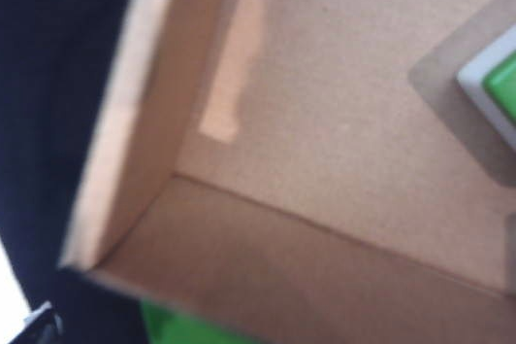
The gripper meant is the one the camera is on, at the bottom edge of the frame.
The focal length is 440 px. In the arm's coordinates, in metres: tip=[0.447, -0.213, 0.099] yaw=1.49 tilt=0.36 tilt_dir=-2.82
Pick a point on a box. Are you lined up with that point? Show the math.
Box: pixel (297, 183)
Going straight down, the gripper lands at: (208, 240)
Error right in the image ≈ 0.027 m
Error up in the image ≈ 0.021 m
Image right, in the arm's axes = (cos(yaw), sin(yaw)) = (cos(1.49), sin(1.49)) = (0.081, 0.997)
Image up, in the arm's axes = (-sin(yaw), cos(yaw)) = (-0.997, 0.081)
Move = error right * image right + error up * image up = 0.027 * (0.081, 0.997) + 0.021 * (-0.997, 0.081) = (-0.019, 0.029) m
Goal = tip + move = (0.447, -0.213) + (-0.019, 0.029) = (0.428, -0.184) m
Distance to move = sqrt((-0.019)^2 + 0.029^2) = 0.035 m
Lined up (within 0.02 m)? 0.035 >= 0.02, so no
